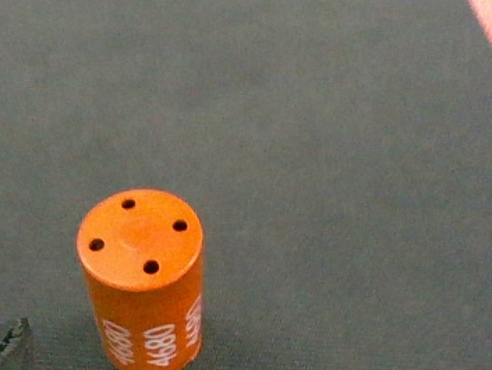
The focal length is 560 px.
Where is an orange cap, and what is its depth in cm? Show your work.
Pixel: (140, 239)
Endpoints: (87, 284), (201, 284)
Size in the image = 201 - 87 = 114 px
Actual size ≈ 4.0 cm
Distance from the camera = focal length · actual size / size in the image = 560 · 4.0 / 114 = 19.6 cm
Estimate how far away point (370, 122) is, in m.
0.365
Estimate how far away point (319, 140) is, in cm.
35.1
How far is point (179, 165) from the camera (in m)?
0.331
